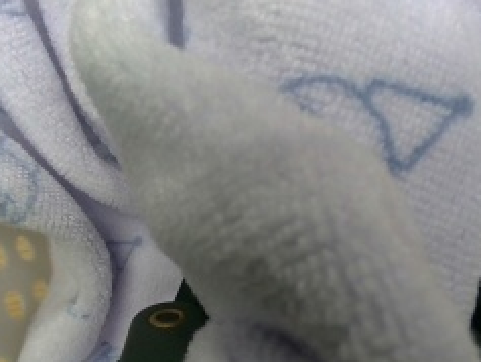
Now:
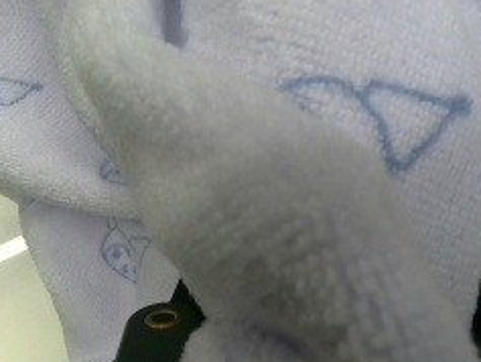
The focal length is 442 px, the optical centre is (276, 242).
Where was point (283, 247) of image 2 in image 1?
moved
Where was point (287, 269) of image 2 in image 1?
moved
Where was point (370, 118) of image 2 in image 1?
moved
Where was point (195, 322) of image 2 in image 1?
on the gripper
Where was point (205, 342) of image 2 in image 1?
moved
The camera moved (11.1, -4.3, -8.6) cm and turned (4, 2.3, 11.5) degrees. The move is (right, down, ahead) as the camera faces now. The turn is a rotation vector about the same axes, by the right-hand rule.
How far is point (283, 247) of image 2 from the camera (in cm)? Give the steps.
Same point in image 1: it moved, so can't triangulate
Estimated depth: about 6.1 cm
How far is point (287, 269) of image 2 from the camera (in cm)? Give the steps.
Same point in image 1: it moved, so can't triangulate
Estimated depth: about 6.1 cm
